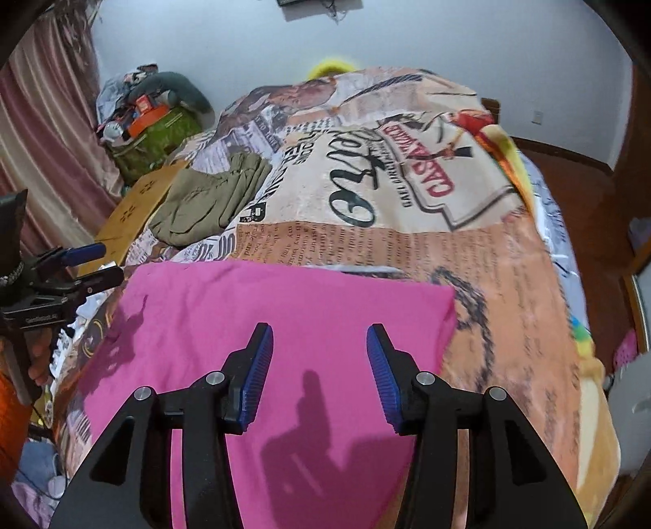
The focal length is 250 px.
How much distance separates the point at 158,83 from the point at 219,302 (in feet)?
5.587

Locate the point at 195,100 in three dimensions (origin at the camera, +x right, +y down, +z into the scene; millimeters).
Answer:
(-801, -1108, 1229)

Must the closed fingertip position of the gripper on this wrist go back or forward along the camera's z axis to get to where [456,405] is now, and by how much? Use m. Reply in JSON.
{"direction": "back", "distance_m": 0.065}

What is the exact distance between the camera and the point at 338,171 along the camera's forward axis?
31.2cm

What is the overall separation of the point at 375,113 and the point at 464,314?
454 millimetres

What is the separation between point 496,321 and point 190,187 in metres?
0.595

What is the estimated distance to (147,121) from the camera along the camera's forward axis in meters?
1.048

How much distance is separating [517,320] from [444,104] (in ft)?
1.390

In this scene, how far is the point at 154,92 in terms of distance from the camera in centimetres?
104.2

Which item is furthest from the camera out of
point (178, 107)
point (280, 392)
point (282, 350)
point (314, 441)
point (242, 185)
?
point (178, 107)

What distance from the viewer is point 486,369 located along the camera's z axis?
0.169m

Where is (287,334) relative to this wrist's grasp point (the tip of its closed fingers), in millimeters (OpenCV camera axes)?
(-26, 15, 66)

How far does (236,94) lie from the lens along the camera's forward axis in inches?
50.12

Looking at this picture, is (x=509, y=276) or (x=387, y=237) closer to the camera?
(x=509, y=276)

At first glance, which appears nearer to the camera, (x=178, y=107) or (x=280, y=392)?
(x=280, y=392)

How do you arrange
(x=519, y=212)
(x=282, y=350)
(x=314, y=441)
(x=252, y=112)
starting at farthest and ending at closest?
(x=252, y=112) → (x=519, y=212) → (x=282, y=350) → (x=314, y=441)

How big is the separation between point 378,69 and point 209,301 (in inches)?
26.83

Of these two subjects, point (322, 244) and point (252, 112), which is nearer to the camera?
point (322, 244)

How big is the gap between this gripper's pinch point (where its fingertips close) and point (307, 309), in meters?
0.081

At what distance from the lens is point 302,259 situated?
0.285m

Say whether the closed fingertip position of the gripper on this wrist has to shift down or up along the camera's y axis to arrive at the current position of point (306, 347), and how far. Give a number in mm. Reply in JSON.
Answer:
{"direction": "down", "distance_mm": 24}

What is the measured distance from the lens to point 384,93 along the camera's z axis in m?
0.452

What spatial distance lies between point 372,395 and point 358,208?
8.20 inches

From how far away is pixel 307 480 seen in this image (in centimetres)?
12.2

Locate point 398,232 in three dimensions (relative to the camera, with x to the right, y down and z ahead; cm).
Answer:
(9.3, -4.4, 28.3)

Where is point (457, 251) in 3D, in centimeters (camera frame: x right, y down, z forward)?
(15.4, -2.0, 24.8)

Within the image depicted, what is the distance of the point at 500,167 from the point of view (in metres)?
0.238
